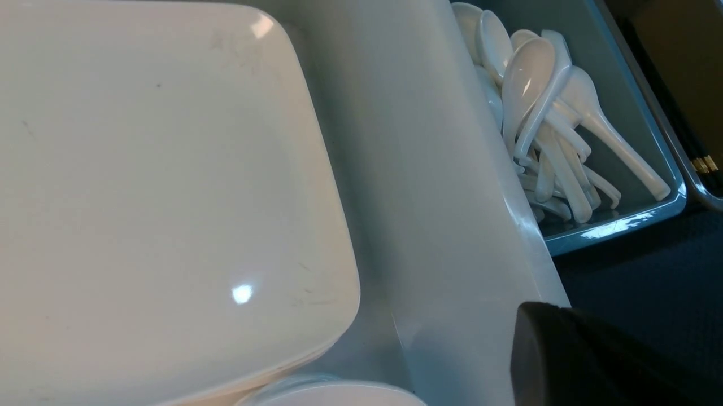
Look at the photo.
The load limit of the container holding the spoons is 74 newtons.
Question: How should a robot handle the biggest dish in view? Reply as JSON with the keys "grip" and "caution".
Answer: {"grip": "hold it firmly by the rim", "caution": "lift it slowly and avoid knocking it against the bin or other dishes"}

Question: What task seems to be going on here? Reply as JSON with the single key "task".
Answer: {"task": "sorting or putting away tableware in containers"}

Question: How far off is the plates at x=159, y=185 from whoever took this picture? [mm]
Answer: roughly 303 millimeters

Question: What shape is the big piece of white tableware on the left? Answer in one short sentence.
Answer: It is rectangular with rounded corners.

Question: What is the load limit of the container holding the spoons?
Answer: 74 newtons

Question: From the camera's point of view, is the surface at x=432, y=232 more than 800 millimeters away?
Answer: no

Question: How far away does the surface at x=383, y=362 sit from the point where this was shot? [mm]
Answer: roughly 373 millimeters

